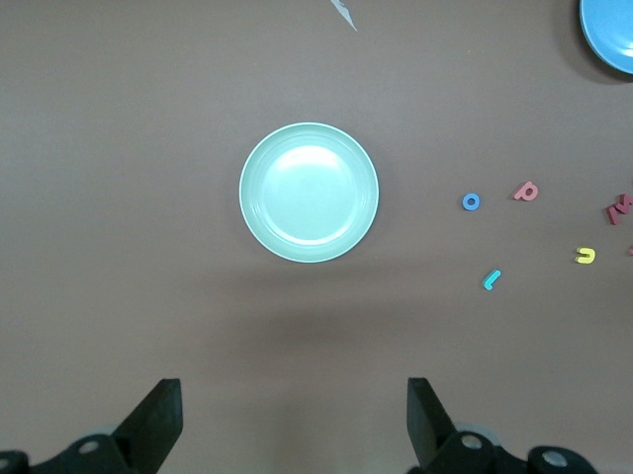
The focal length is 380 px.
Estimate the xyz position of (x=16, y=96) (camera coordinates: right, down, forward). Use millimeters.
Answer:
(-438, -210, 550)

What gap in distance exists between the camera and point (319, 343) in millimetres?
605

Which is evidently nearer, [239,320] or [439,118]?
[439,118]

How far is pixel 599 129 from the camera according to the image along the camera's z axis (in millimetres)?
549

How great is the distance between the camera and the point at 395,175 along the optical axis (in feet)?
1.845

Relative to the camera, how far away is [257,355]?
0.610 metres

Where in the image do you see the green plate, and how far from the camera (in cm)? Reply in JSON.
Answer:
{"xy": [309, 193], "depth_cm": 56.2}

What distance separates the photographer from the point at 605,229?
57.2 centimetres

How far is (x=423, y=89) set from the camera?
1.780 ft

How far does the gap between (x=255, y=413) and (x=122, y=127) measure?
48.9 centimetres

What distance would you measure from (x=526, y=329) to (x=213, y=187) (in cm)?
53.1

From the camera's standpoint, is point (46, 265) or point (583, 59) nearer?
point (583, 59)

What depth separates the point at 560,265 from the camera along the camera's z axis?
0.581m

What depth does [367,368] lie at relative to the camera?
2.004 feet

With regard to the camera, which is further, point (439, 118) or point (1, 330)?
point (1, 330)

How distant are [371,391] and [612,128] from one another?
534mm

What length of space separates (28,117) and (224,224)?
0.323 metres

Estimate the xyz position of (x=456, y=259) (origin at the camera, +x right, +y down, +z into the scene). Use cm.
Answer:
(20.8, 2.7, 58.1)
